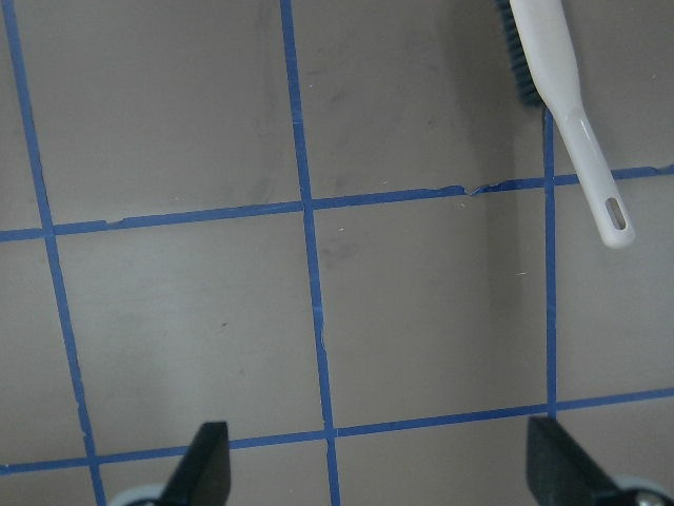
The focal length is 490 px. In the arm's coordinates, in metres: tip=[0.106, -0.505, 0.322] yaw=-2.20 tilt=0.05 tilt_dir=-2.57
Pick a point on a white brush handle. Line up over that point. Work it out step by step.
White brush handle: pixel (539, 18)
Going straight down, the gripper lands at: (337, 275)
Error right in the image ≈ 0.167 m
Error up in the image ≈ 0.221 m
Image right, in the arm's axes = (cos(yaw), sin(yaw)) = (cos(-2.20), sin(-2.20)) = (-0.589, -0.808)
Image up, in the arm's axes = (-sin(yaw), cos(yaw)) = (0.808, -0.589)
Move = error right * image right + error up * image up = 0.167 * (-0.589, -0.808) + 0.221 * (0.808, -0.589) = (0.080, -0.265) m
Target = tip + move = (0.106, -0.505) + (0.080, -0.265) = (0.186, -0.770) m
Distance to move = sqrt(0.080^2 + (-0.265)^2) = 0.277 m
Lined up to begin with (within 0.02 m)? 0.277 >= 0.02, so no
